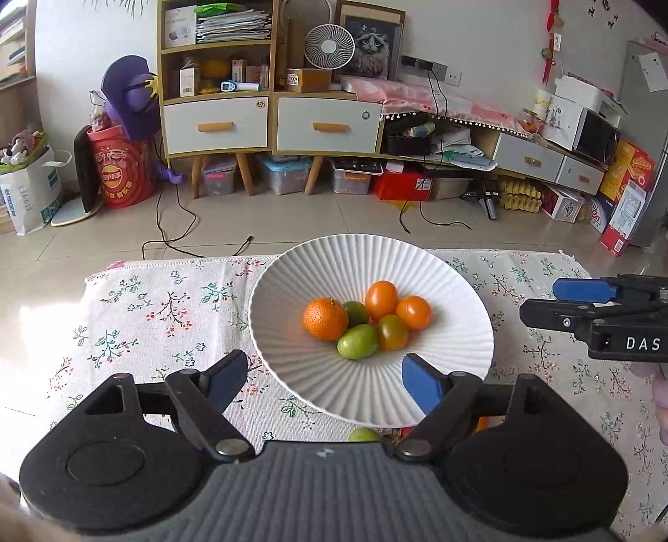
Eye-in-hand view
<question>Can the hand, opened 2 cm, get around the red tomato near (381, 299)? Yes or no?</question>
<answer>No</answer>
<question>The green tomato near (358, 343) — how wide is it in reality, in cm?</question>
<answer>Probably around 3.4 cm.</answer>
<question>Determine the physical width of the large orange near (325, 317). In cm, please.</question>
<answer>Just about 3.6 cm.</answer>
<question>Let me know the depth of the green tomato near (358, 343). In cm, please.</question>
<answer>Approximately 24.3 cm.</answer>
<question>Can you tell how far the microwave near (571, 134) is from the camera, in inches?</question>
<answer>About 40.5 in.</answer>
